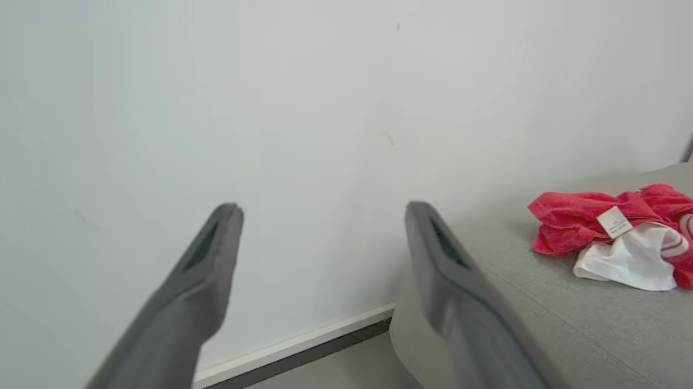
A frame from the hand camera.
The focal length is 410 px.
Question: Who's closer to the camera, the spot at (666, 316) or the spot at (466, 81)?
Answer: the spot at (666, 316)

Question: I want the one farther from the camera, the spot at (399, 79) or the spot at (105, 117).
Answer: the spot at (399, 79)

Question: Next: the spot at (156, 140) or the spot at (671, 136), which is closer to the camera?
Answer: the spot at (156, 140)

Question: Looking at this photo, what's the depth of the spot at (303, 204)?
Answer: 60.1 cm

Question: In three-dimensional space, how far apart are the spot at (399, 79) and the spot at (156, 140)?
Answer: 35.2 cm

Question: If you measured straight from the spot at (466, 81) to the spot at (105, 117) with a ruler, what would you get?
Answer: 54.5 cm

